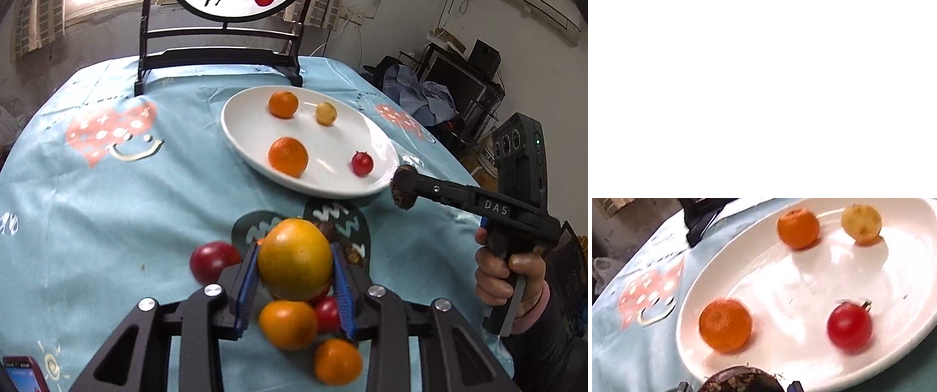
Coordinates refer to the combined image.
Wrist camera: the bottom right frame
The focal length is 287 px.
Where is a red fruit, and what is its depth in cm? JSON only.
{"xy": [850, 326], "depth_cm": 16.5}
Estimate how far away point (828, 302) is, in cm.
22.3
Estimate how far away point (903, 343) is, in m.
0.130
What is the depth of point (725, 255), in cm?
33.0
